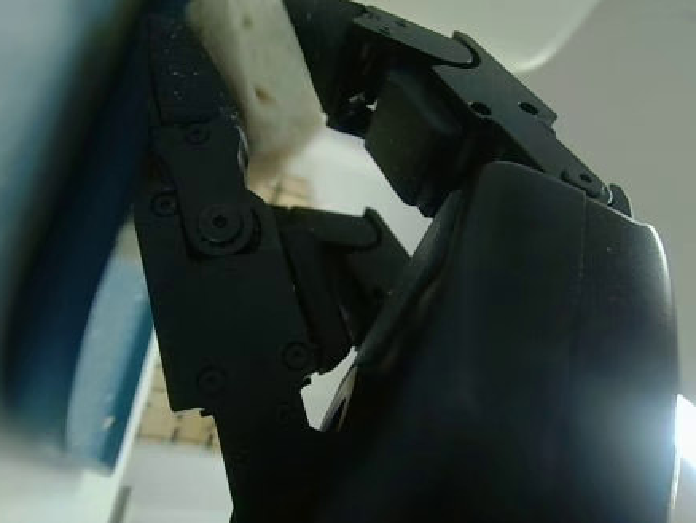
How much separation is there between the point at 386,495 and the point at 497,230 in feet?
0.120

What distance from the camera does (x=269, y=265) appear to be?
0.252ft

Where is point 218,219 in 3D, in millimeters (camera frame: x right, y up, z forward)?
(-21, 7, 79)

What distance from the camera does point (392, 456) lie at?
0.177ft

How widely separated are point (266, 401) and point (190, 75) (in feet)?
0.202

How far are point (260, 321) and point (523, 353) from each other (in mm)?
38

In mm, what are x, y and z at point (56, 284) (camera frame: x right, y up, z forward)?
(-61, -5, 97)

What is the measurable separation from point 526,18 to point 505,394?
205 millimetres

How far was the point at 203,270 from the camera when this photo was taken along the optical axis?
7.6cm

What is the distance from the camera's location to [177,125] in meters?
0.084

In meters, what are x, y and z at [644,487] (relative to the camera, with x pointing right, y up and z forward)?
(0.034, -0.026, 0.054)

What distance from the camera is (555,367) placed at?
57 mm

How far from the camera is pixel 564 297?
0.062 meters

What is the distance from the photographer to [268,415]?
70 mm

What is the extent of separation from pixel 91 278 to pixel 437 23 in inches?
7.13

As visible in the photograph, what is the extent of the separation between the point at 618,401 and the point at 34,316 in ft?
0.348

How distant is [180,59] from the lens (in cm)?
9.1

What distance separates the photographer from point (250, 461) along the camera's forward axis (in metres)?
0.067
